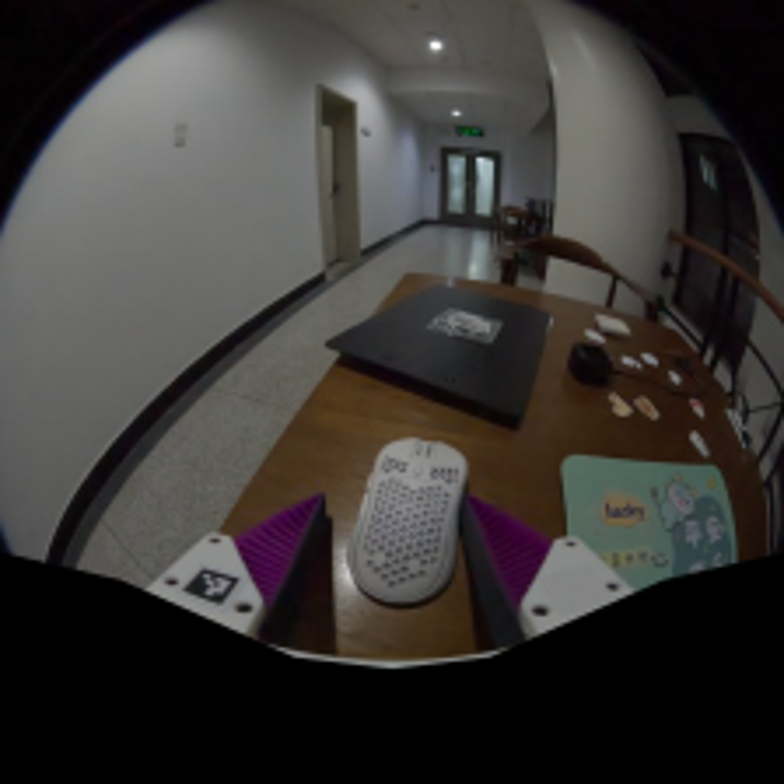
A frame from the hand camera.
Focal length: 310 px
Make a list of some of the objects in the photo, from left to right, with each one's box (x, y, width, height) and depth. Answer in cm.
- glass double door: [441, 147, 59, 81]; 545.3 cm
- wooden chair: [500, 234, 158, 88]; 104.1 cm
- black power adapter: [567, 343, 45, 42]; 30.5 cm
- small sticker: [634, 396, 28, 24]; 28.3 cm

